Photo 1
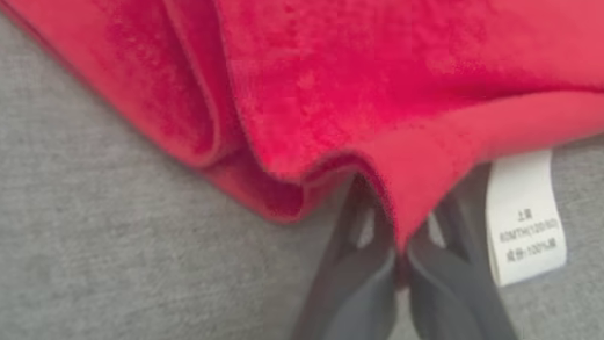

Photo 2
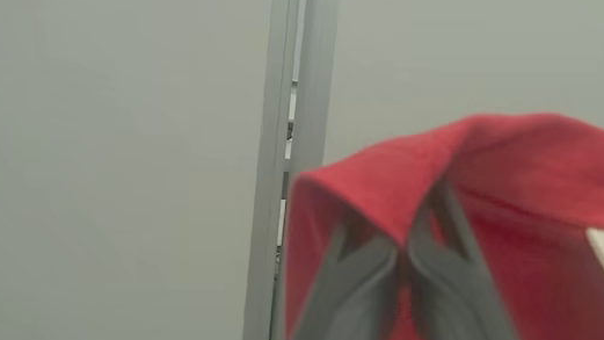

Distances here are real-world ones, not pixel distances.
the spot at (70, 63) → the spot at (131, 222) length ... 6.1 inches
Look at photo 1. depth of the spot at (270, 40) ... 3.9 inches
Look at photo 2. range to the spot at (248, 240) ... 24.6 inches
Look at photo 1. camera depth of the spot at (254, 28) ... 3.8 inches
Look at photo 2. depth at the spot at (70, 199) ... 22.0 inches
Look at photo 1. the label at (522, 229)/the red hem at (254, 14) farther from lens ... the label
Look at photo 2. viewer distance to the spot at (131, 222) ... 22.9 inches
